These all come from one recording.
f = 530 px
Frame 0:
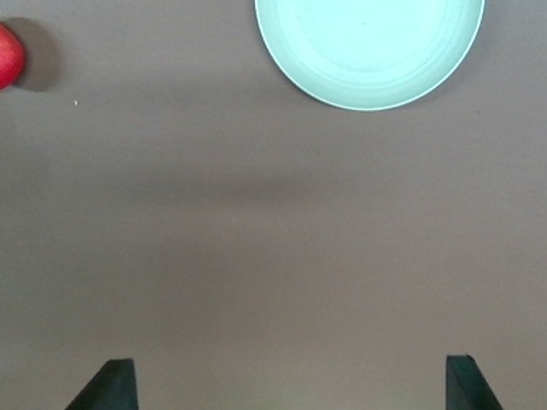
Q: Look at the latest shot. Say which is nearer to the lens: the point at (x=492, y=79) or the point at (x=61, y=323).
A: It looks like the point at (x=492, y=79) is nearer.
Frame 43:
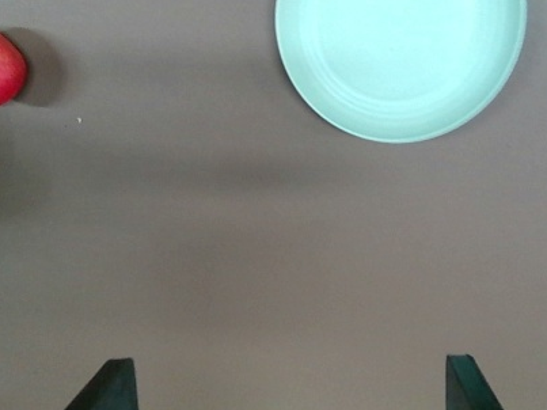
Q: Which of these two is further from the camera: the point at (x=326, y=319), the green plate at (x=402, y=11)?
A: The point at (x=326, y=319), I'd say.
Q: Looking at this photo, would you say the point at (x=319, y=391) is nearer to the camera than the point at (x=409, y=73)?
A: nope
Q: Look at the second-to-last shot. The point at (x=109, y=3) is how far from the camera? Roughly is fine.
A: I'd say 563 mm.
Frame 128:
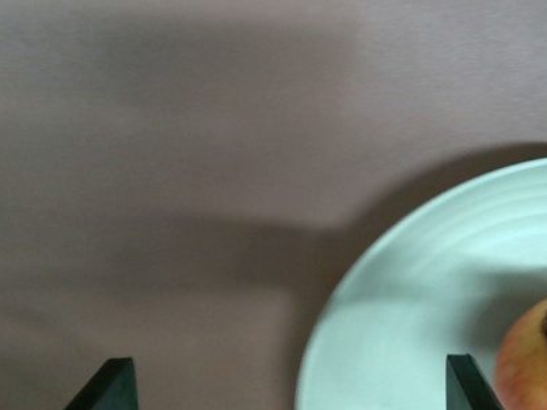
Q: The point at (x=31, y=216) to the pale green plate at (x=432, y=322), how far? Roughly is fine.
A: Around 182 mm, point to point.
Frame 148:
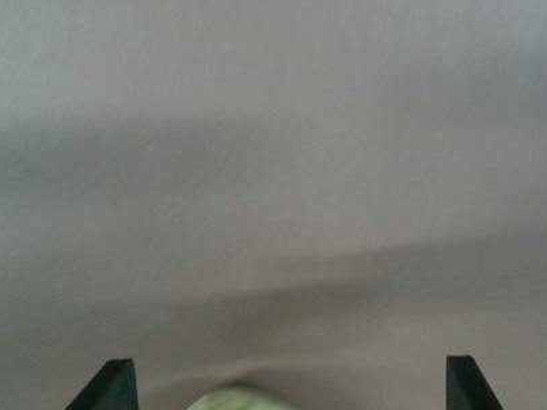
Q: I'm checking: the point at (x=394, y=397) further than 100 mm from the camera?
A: yep
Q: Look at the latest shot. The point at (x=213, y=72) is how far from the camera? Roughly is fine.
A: The depth is 212 mm.
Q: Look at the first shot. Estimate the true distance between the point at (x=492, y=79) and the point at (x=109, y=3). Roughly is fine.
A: My estimate is 412 mm.
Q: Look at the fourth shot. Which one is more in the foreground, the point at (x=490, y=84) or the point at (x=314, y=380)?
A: Looks like the point at (x=490, y=84).
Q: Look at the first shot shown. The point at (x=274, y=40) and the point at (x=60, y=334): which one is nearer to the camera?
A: The point at (x=274, y=40) is closer.
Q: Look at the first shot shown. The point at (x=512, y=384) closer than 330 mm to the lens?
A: nope
